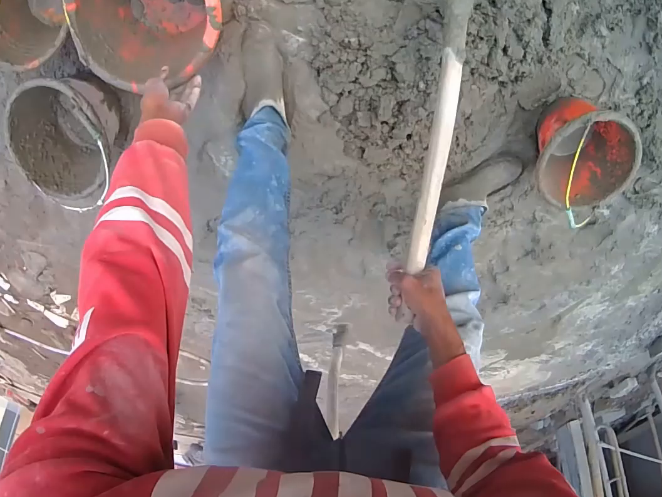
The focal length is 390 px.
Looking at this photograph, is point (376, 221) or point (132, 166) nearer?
point (132, 166)

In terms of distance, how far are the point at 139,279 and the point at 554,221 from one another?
1284 millimetres

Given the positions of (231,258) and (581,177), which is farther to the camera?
(581,177)

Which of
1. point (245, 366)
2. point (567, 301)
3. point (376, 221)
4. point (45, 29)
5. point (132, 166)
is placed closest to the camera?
point (132, 166)

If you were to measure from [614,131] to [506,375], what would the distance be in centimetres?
165.8

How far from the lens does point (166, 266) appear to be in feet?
1.072

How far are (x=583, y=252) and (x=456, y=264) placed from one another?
0.839 meters

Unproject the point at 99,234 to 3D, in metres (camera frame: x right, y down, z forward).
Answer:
(-0.216, -0.007, 0.313)

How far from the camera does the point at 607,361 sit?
213.1 centimetres

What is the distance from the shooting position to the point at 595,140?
0.890m

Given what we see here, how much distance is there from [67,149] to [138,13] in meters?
0.406

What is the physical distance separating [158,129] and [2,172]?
1.123 meters

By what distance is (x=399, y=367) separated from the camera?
614mm

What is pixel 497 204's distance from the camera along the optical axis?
101.8 centimetres

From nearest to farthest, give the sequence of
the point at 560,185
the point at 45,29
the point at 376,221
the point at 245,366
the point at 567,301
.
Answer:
the point at 245,366, the point at 45,29, the point at 560,185, the point at 376,221, the point at 567,301

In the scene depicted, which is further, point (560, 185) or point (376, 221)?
point (376, 221)

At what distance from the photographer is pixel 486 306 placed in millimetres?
1496

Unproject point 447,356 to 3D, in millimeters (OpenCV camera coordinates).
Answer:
(159, 153, 501)

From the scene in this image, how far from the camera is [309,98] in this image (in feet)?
2.558

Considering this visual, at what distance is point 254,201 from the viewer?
1.985 ft

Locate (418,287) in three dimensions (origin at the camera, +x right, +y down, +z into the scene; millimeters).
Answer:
(128, 58, 556)

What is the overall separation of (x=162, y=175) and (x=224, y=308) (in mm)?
196

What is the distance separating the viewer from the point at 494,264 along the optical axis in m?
1.283
